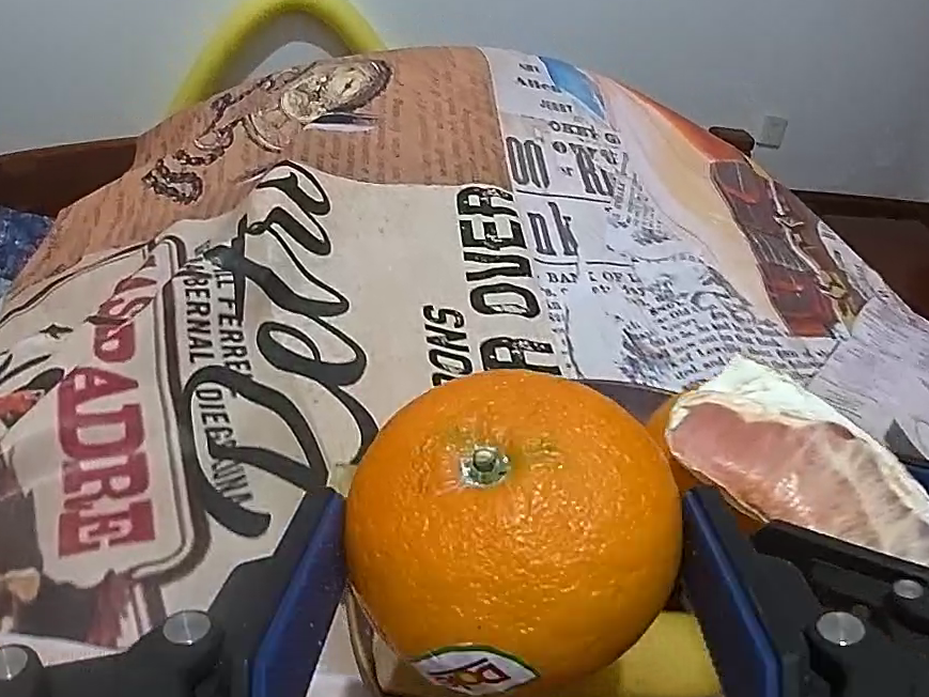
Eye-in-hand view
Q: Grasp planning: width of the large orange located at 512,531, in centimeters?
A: It's about 5.8 cm across.
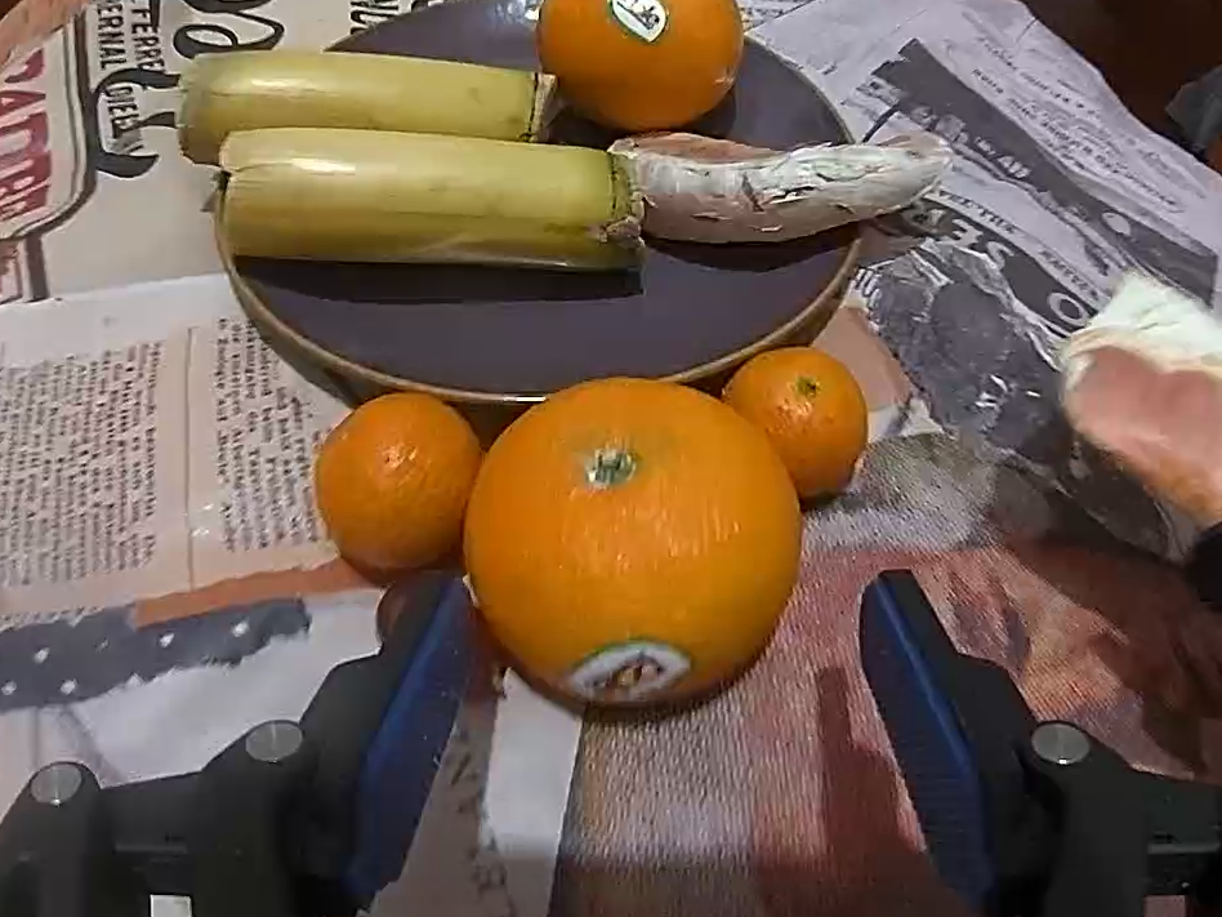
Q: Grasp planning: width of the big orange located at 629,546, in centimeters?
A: It's about 5.9 cm across.
